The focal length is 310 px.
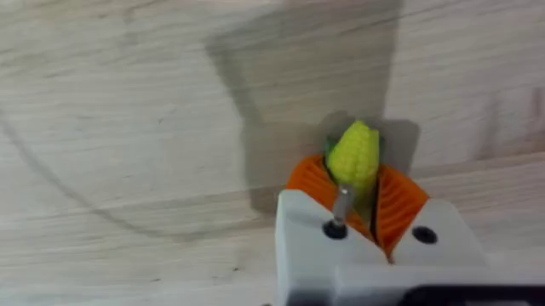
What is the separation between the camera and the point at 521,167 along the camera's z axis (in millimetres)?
209

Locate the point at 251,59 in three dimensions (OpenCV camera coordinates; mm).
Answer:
(-10, -53, 170)

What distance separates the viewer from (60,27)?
160 millimetres

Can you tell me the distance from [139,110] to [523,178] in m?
0.26

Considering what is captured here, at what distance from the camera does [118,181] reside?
8.12 inches

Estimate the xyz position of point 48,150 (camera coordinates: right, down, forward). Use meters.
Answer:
(-0.139, -0.003, 0.194)

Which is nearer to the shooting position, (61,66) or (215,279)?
(61,66)

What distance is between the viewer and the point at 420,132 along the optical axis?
0.19 m

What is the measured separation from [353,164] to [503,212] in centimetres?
14.3

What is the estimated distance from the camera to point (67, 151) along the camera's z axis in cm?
19.5

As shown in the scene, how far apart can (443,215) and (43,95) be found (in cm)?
22.6

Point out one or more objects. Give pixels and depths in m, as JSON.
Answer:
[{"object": "vegetable", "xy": [353, 153], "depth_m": 0.171}]

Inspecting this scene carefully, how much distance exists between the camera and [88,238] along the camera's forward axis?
23.0 cm

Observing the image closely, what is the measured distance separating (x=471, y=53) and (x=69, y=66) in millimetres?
221

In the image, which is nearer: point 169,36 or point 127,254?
point 169,36

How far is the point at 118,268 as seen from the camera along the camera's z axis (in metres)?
0.24

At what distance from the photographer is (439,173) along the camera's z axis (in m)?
0.21
